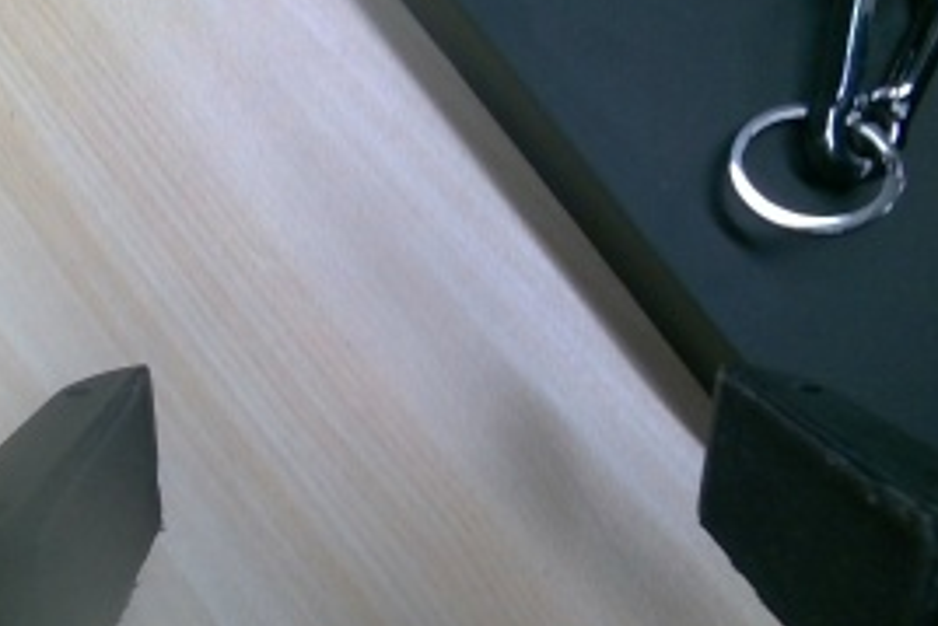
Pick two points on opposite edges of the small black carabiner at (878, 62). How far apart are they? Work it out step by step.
True size ≈ 1.9 cm
Opposite edges: (839, 49), (929, 79)
Size in the image = √((929 − 839)² + (79 − 49)²) = 95 px
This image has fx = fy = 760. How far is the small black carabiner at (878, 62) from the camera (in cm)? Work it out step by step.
Distance = focal length × true size ÷ size in the image = 760 × 1.9 ÷ 95 = 15.2 cm
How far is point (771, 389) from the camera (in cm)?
8.6
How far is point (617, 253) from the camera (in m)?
0.15
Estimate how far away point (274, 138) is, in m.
0.16
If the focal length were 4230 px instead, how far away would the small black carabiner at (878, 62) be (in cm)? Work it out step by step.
Distance = focal length × true size ÷ size in the image = 4230 × 1.9 ÷ 95 = 84.6 cm
